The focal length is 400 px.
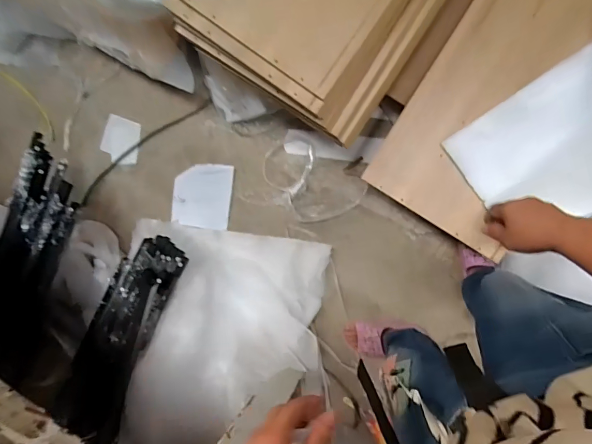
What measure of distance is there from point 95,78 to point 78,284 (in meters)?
0.676

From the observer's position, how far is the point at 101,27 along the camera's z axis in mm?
1183

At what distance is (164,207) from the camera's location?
4.286 feet

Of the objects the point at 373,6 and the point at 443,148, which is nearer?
the point at 373,6

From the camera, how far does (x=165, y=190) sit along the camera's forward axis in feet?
4.284

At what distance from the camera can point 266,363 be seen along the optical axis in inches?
38.12

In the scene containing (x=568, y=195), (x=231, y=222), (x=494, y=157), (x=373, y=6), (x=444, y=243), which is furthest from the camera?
(x=231, y=222)

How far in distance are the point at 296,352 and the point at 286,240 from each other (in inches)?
13.07

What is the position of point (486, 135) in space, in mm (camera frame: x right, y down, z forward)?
(473, -215, 961)

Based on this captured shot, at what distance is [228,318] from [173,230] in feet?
1.150

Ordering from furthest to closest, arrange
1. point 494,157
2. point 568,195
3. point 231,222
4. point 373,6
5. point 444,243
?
point 231,222 → point 444,243 → point 494,157 → point 568,195 → point 373,6

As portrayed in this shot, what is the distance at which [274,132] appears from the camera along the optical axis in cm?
123.3

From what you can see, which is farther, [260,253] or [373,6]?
[260,253]

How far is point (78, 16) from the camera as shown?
1154mm

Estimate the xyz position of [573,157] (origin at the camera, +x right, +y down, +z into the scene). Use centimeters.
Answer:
(63.6, -14.7, 87.7)

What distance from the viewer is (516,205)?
1.539 feet

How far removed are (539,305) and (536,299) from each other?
0.071 feet

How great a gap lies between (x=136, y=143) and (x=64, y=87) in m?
0.319

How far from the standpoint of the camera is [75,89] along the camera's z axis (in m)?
1.362

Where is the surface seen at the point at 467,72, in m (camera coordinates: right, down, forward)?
(0.423, -0.369, 0.957)

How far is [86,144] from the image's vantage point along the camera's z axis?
1367 mm

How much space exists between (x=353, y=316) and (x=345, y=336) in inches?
2.50

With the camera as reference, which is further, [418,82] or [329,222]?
[329,222]
